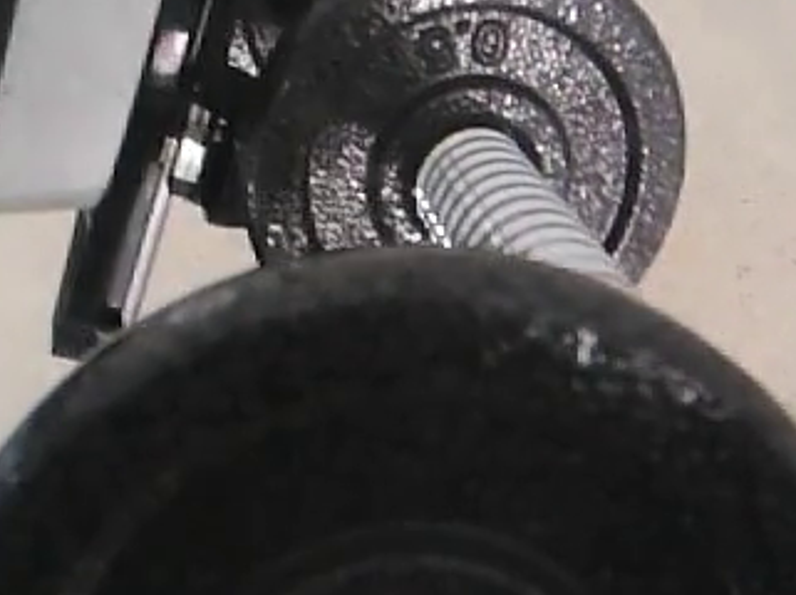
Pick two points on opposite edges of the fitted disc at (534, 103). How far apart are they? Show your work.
Actual size ≈ 8.0 cm
Opposite edges: (274, 89), (683, 111)
Apparent size = sqrt((683 - 274)^2 + (111 - 89)^2) = 410 px
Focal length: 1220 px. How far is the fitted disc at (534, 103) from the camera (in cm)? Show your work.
Depth = focal length * actual size / apparent size = 1220 * 8.0 / 410 = 23.8 cm
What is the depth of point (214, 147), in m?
0.230
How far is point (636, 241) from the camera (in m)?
0.248
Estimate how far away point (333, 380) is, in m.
0.093
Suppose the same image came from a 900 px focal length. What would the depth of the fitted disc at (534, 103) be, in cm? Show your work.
Depth = focal length * actual size / apparent size = 900 * 8.0 / 410 = 17.6 cm
